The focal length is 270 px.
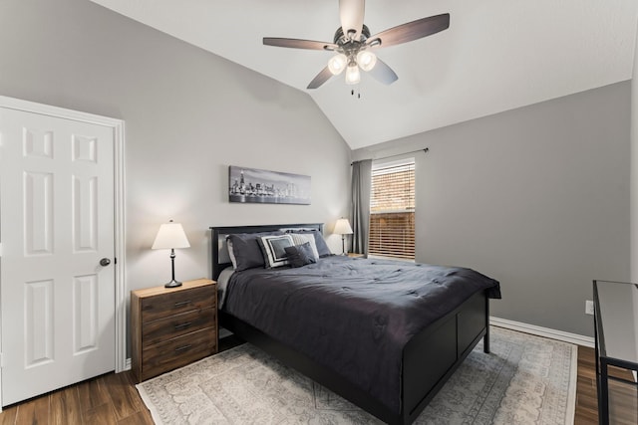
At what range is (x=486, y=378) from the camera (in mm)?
2203

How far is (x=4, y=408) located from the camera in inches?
74.8

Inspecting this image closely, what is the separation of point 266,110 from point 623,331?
12.3 feet

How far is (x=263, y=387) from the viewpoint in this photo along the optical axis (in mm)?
2115

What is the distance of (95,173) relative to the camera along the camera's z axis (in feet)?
7.62

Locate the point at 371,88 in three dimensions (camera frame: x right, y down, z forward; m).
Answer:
(0.73, -1.75, 3.78)

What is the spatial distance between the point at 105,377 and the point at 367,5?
158 inches

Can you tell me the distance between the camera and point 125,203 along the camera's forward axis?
8.14ft

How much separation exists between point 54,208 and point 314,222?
9.87 feet

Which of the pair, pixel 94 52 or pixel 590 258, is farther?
pixel 590 258

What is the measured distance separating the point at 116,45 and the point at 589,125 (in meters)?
4.72

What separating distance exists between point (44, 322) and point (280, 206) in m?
2.54

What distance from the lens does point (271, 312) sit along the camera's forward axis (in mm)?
2232

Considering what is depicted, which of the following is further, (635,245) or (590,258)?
(590,258)

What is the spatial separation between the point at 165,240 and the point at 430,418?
2497mm

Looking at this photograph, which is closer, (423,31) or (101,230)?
(423,31)

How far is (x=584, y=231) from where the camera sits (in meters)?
2.82

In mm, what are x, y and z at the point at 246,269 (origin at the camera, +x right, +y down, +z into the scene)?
(-771, 606, 2879)

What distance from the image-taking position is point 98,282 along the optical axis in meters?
2.33

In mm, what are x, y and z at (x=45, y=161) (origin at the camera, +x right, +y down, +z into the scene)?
(-2120, -394, 2090)

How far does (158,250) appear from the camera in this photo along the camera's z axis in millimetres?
2697

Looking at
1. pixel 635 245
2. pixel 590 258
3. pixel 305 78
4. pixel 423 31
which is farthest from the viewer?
pixel 305 78

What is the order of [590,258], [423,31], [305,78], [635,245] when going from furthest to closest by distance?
[305,78], [590,258], [635,245], [423,31]
